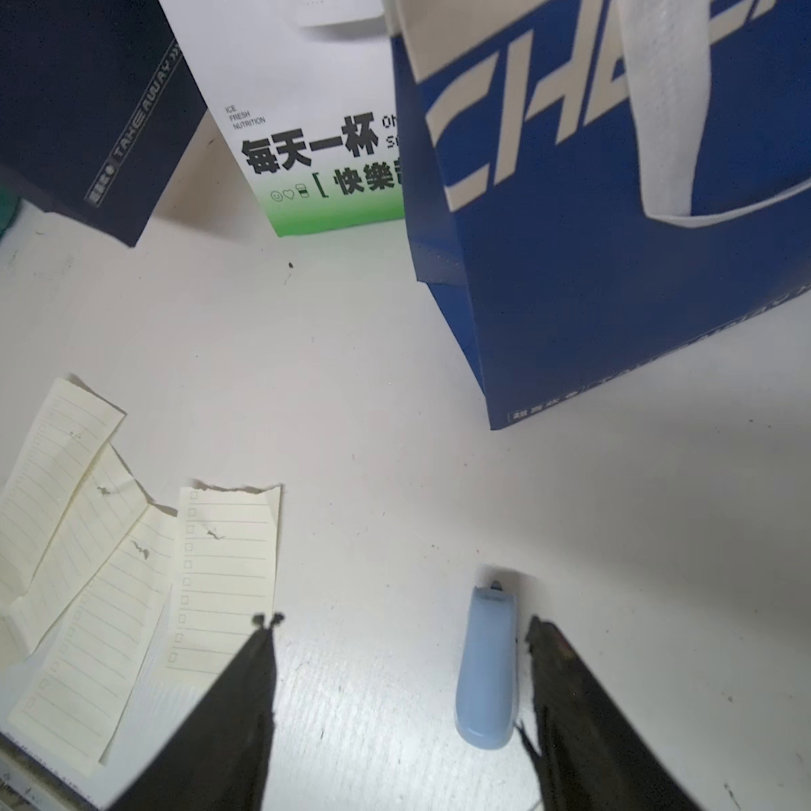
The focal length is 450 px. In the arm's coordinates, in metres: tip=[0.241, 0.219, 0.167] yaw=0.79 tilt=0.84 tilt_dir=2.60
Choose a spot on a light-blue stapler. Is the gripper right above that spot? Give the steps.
Light-blue stapler: at (486, 666)
Going straight down, the gripper lands at: (470, 609)
Offset right in the image ≈ 0.007 m
Offset up in the image ≈ -0.021 m
Image right, in the arm's axes = (cos(yaw), sin(yaw)) = (cos(0.79), sin(0.79)) = (0.704, 0.710)
Image up, in the arm's axes = (-sin(yaw), cos(yaw)) = (-0.710, 0.704)
Move = offset right × image right + offset up × image up = 0.007 × (0.704, 0.710) + (-0.021) × (-0.710, 0.704) = (0.020, -0.010) m
Goal = tip + move = (0.241, 0.219) + (0.020, -0.010) = (0.261, 0.209) m
Distance to move = √(0.020² + (-0.010)²) = 0.022 m
Lined up (within 0.02 m)? 0.022 ≥ 0.02, so no
